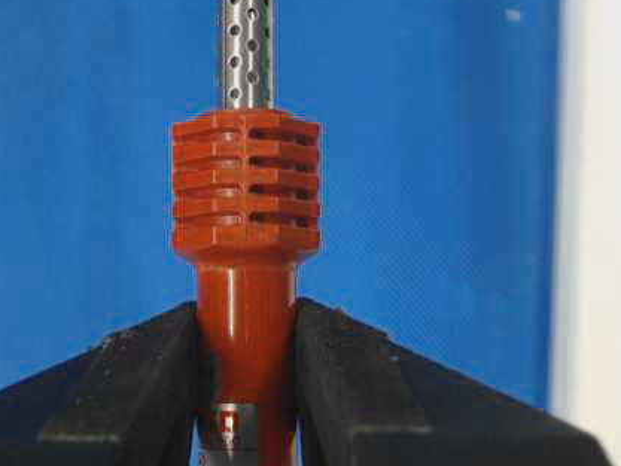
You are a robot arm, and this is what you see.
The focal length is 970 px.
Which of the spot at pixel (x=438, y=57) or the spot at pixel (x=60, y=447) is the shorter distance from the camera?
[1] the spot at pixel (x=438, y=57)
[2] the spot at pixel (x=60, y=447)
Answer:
[2]
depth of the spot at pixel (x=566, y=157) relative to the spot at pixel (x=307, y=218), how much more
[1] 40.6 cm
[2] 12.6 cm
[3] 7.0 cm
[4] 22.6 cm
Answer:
[2]
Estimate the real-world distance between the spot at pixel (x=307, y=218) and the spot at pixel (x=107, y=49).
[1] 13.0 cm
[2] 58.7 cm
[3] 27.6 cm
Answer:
[1]
